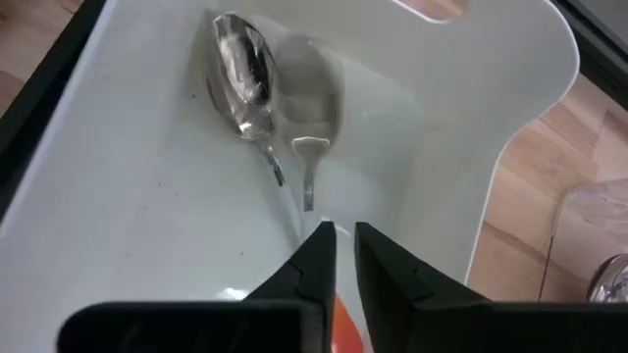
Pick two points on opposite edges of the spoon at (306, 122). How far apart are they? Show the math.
Actual size ≈ 2.9 cm
Endpoints: (286, 124), (340, 121)
Size in pixels = √((340 − 286)² + (124 − 121)²) = 54 px
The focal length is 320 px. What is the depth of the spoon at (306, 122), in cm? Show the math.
Depth = focal length × actual size ÷ size in pixels = 320 × 2.9 ÷ 54 = 17.2 cm
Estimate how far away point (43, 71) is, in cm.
11.8
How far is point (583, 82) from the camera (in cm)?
23.0
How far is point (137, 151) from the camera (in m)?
0.135
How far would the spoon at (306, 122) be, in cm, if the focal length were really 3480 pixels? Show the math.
Depth = focal length × actual size ÷ size in pixels = 3480 × 2.9 ÷ 54 = 186.9 cm
